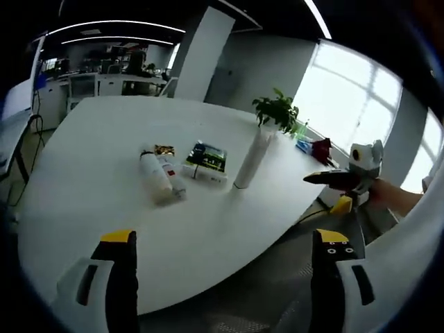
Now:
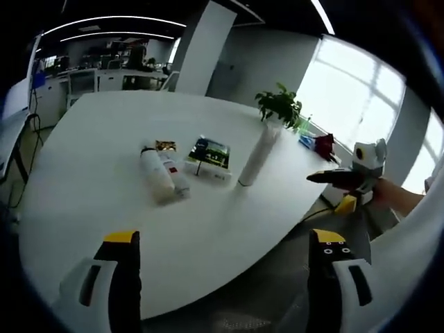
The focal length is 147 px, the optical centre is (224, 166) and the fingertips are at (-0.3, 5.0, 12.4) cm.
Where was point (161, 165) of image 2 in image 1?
[159, 167]
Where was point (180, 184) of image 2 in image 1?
[177, 186]
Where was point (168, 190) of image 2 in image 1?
[166, 191]
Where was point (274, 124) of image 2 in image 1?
[267, 128]
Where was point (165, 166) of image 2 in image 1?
[163, 168]
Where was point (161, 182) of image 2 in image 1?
[159, 184]
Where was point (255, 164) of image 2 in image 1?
[250, 167]
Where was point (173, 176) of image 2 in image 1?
[170, 178]
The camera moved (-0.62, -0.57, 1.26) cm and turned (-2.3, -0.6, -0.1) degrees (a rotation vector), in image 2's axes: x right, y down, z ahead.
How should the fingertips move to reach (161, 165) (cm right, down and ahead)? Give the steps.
Same point in image 1: (159, 167)
Lens distortion: small
Without the rotation = (159, 167) rotated by (2.3, 0.6, 0.1) degrees = (161, 161)
Disparity in y = 161 − 165 = -4 px, too small to triangulate
Depth ≈ 28.9 cm
Right of the camera ≈ -13.4 cm
Down from the camera ≈ -0.2 cm
Offset = (right, down, depth) − fingertips = (-13.4, -0.2, 28.9) − (-0.3, 5.0, 12.4) = (-13.1, -5.2, 16.5) cm
Would the fingertips close on that exact spot? no
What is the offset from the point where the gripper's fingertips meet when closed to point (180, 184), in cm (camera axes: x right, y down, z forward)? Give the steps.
Same point in image 1: (177, 186)
Lens distortion: small
Without the rotation = (177, 186) rotated by (2.3, 0.6, 0.1) degrees = (179, 180)
Disparity in y = 180 − 184 = -4 px, too small to triangulate
Depth ≈ 28.3 cm
Right of the camera ≈ -8.8 cm
Down from the camera ≈ 3.7 cm
Offset = (right, down, depth) − fingertips = (-8.8, 3.7, 28.3) − (-0.3, 5.0, 12.4) = (-8.5, -1.3, 15.9) cm
Would the fingertips close on that exact spot? no
